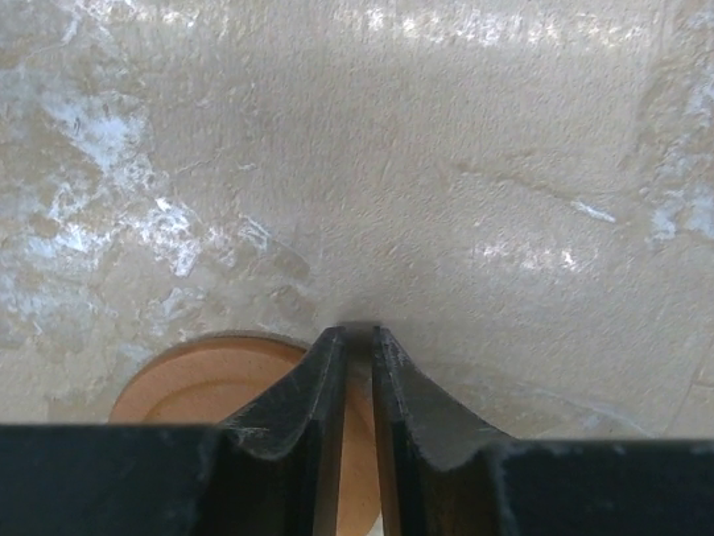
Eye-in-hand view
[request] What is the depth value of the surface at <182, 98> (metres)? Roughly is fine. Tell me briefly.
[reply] 0.13 metres or so.
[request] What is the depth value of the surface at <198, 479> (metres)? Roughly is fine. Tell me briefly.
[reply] 0.03 metres or so.
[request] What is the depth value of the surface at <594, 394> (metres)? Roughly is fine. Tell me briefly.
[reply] 0.15 metres or so.
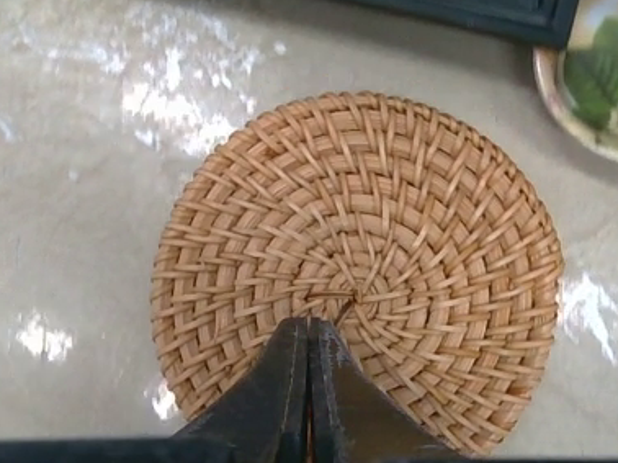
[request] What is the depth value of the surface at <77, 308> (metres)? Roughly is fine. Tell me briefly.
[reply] 0.16 metres or so.
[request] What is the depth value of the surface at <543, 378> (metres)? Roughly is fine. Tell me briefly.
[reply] 0.15 metres or so.
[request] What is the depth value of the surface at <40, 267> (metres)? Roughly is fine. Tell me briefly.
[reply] 0.17 metres or so.
